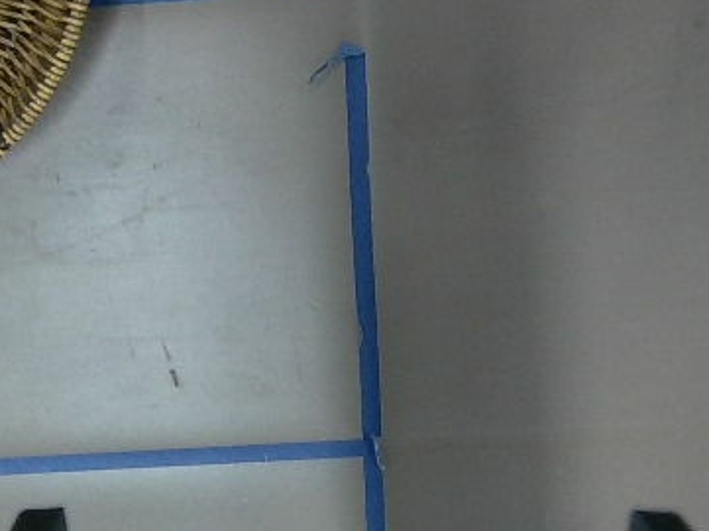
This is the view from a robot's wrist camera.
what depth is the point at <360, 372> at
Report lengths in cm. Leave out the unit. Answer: 46.6
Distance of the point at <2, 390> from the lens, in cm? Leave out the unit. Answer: 45.5
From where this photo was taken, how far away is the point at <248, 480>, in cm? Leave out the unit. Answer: 47.6
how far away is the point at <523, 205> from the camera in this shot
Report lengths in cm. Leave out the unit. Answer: 45.1
